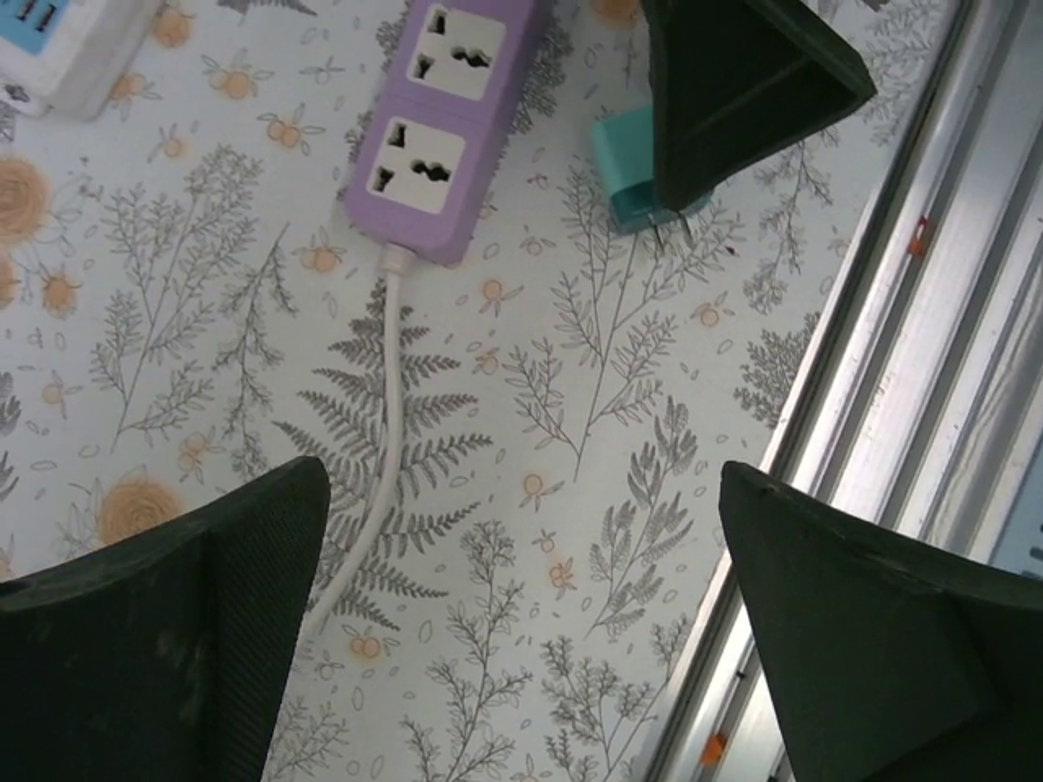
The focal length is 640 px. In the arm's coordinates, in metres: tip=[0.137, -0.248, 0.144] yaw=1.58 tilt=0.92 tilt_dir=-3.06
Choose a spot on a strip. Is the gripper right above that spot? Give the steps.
Strip: pixel (448, 114)
Where the gripper would land: (551, 447)
Offset right in the picture: about -0.040 m
Offset up in the picture: about 0.137 m
Picture right, in the arm's axes = (cos(yaw), sin(yaw)) = (cos(1.58), sin(1.58)) = (-0.009, 1.000)
Picture up, in the arm's axes = (-sin(yaw), cos(yaw)) = (-1.000, -0.009)
Move = offset right * picture right + offset up * picture up = -0.040 * (-0.009, 1.000) + 0.137 * (-1.000, -0.009) = (-0.137, -0.041) m
New position = tip + move = (0.137, -0.248) + (-0.137, -0.041) = (0.000, -0.289) m
Length of the move = sqrt((-0.137)^2 + (-0.041)^2) = 0.143 m
Lined up (within 0.02 m)? 0.143 >= 0.02, so no
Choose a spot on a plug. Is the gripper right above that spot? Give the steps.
Plug: pixel (623, 163)
Where the gripper would land: (551, 447)
Offset right in the picture: about 0.031 m
Offset up in the picture: about 0.116 m
Picture right, in the arm's axes = (cos(yaw), sin(yaw)) = (cos(1.58), sin(1.58)) = (-0.009, 1.000)
Picture up, in the arm's axes = (-sin(yaw), cos(yaw)) = (-1.000, -0.009)
Move = offset right * picture right + offset up * picture up = 0.031 * (-0.009, 1.000) + 0.116 * (-1.000, -0.009) = (-0.116, 0.030) m
New position = tip + move = (0.137, -0.248) + (-0.116, 0.030) = (0.021, -0.218) m
Length of the move = sqrt((-0.116)^2 + 0.030^2) = 0.120 m
Lined up (within 0.02 m)? 0.120 >= 0.02, so no
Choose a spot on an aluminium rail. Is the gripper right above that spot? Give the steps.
Aluminium rail: pixel (911, 326)
Where the gripper would land: (551, 447)
Offset right in the picture: about 0.156 m
Offset up in the picture: about 0.053 m
Picture right, in the arm's axes = (cos(yaw), sin(yaw)) = (cos(1.58), sin(1.58)) = (-0.009, 1.000)
Picture up, in the arm's axes = (-sin(yaw), cos(yaw)) = (-1.000, -0.009)
Move = offset right * picture right + offset up * picture up = 0.156 * (-0.009, 1.000) + 0.053 * (-1.000, -0.009) = (-0.054, 0.156) m
New position = tip + move = (0.137, -0.248) + (-0.054, 0.156) = (0.083, -0.092) m
Length of the move = sqrt((-0.054)^2 + 0.156^2) = 0.165 m
Lined up (within 0.02 m)? 0.165 >= 0.02, so no
